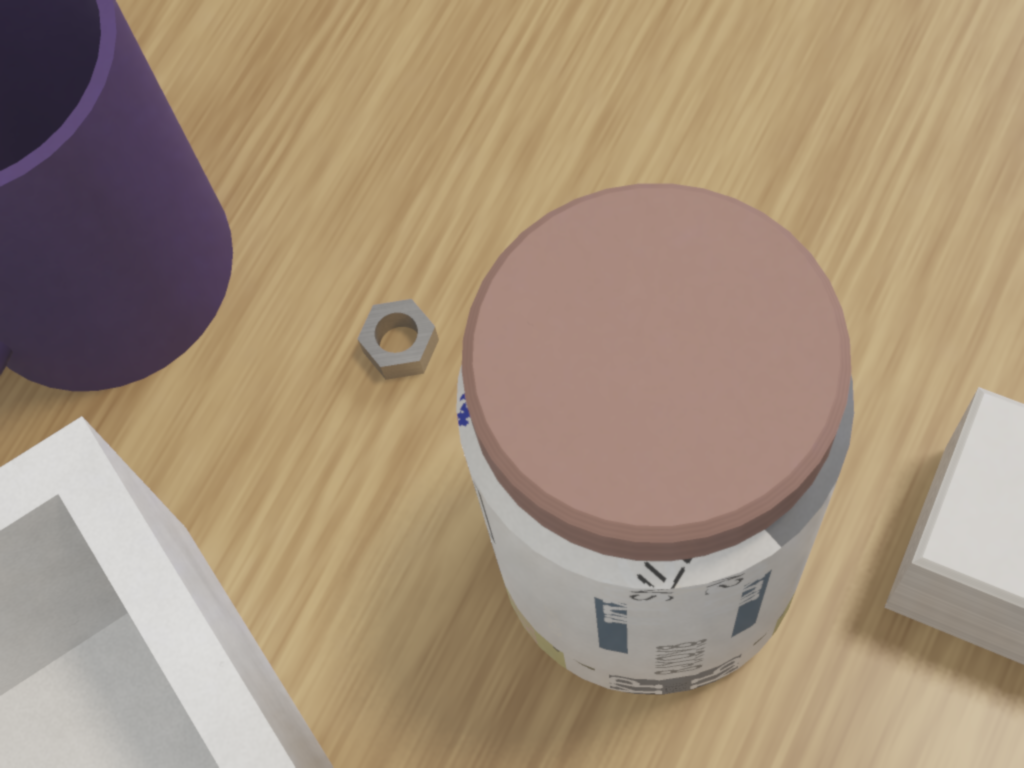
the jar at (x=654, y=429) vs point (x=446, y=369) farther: Point (x=446, y=369)
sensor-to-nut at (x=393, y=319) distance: 382 millimetres
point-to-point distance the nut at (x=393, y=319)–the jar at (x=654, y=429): 146 millimetres
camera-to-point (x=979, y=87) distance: 399 millimetres
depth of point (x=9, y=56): 364 millimetres
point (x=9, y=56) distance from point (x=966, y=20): 233 millimetres
